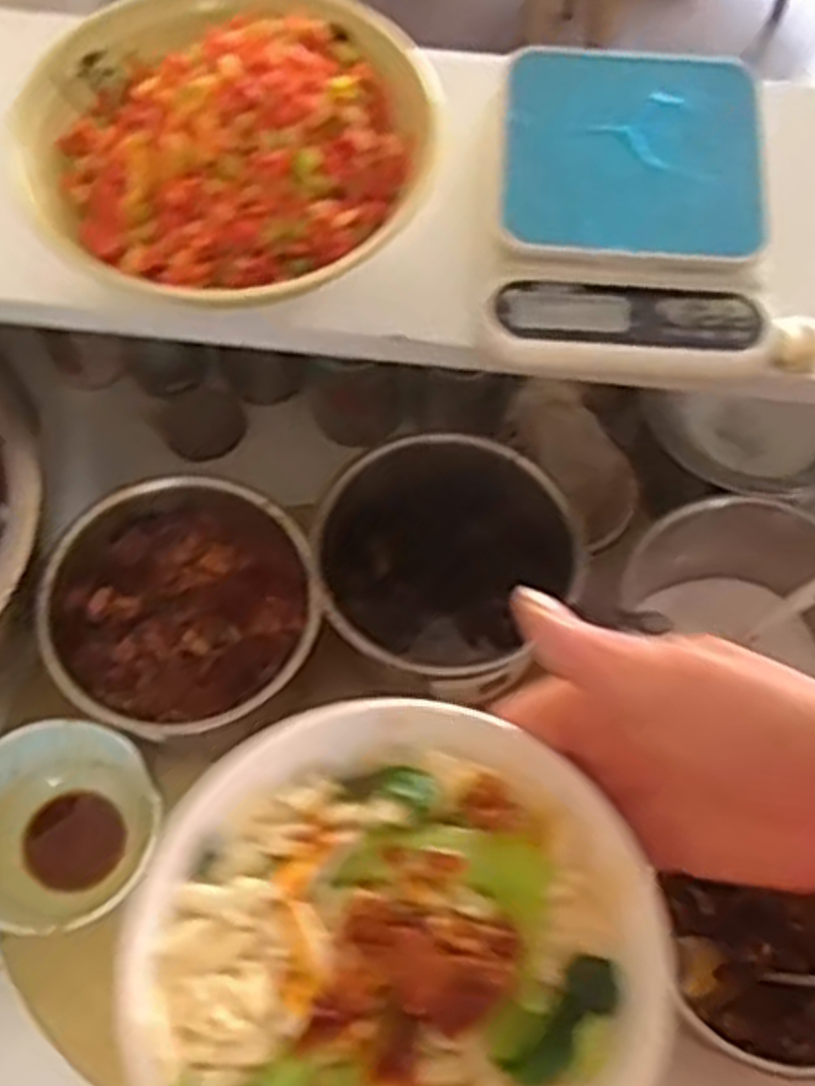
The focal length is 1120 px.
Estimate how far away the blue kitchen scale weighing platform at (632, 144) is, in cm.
57.6
